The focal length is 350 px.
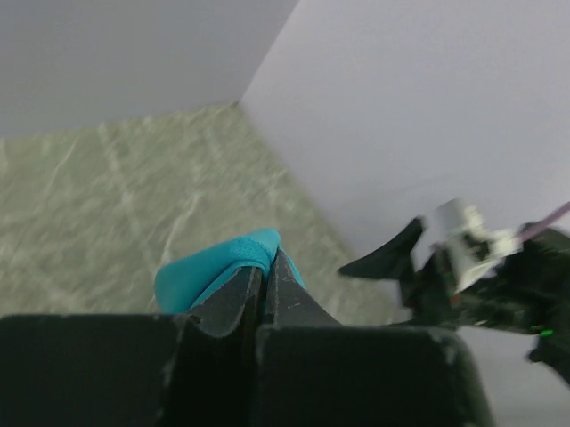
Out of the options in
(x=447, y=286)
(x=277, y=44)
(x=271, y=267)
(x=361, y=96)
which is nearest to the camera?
(x=271, y=267)

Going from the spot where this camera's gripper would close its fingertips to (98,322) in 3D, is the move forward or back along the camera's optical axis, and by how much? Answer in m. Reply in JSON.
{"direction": "back", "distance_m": 0.115}

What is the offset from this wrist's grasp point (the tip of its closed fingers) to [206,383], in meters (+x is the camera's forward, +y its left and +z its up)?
(-0.100, 0.005, -0.006)

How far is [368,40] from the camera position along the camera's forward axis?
2.085 feet

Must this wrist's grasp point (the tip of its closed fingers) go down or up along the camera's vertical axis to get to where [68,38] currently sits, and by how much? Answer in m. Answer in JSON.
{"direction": "up", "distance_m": 0.249}

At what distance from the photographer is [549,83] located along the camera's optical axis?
0.504m

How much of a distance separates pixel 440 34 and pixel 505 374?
667mm

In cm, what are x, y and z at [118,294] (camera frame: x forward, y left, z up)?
(47.9, 22.9, -10.8)

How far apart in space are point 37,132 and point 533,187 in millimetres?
794

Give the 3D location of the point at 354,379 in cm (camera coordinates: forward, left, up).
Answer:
(3.0, -0.6, -1.4)

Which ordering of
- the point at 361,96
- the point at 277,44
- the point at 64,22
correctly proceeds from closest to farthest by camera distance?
the point at 64,22, the point at 361,96, the point at 277,44

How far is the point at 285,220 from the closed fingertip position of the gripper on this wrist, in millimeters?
588

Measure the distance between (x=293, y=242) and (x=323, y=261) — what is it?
78 mm

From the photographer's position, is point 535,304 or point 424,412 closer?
point 424,412

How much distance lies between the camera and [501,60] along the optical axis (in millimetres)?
528

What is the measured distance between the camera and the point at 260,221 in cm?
69.7

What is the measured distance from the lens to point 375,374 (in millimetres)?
31

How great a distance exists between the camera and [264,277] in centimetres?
11.2

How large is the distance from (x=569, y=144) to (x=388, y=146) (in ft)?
0.913

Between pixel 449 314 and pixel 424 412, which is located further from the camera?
pixel 449 314

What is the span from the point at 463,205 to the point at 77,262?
0.479m

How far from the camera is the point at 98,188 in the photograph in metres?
0.547

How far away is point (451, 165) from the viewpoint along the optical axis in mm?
624

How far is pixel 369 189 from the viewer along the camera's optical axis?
737 millimetres

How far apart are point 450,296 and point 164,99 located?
23.76 inches

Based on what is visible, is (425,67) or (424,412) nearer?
(424,412)

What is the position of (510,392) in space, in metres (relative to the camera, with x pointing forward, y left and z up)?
(0.708, -0.467, -0.364)
